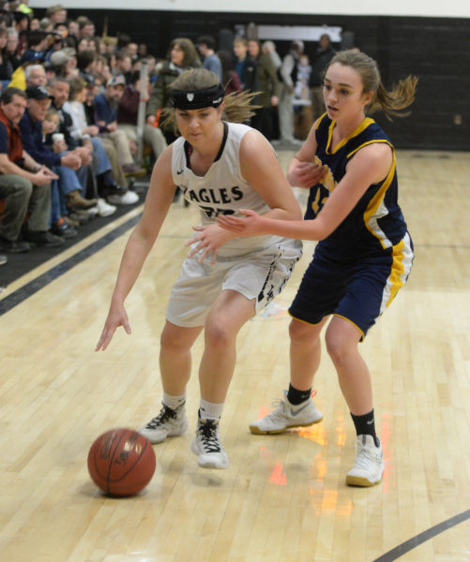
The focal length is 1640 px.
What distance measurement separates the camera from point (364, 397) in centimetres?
654

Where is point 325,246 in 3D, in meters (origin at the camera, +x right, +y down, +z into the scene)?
(0.38, -0.14, 6.85)

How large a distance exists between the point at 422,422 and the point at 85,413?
1603 millimetres

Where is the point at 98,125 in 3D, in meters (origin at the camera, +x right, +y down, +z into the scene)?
(-1.62, -1.85, 19.50)

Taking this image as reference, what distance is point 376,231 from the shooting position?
656 centimetres

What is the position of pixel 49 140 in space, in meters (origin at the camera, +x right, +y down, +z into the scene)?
(-1.78, -1.34, 15.67)

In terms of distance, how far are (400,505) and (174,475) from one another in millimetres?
960

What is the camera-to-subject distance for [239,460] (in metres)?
6.97

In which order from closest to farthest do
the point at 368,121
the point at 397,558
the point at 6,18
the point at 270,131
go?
the point at 397,558
the point at 368,121
the point at 6,18
the point at 270,131

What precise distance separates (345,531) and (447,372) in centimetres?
341

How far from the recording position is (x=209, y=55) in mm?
23013

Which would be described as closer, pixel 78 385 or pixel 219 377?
pixel 219 377

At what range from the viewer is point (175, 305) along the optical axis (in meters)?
6.82

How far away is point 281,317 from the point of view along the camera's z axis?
11123 mm

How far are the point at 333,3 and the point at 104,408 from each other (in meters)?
24.2

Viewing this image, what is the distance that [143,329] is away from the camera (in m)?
10.4

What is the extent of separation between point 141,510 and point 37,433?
142 centimetres

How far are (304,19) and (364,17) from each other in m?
1.15

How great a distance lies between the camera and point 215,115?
6.32 metres

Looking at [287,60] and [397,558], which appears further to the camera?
[287,60]

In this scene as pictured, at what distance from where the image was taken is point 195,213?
717 inches

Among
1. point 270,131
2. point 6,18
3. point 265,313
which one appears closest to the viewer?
point 265,313

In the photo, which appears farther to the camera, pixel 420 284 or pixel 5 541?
pixel 420 284
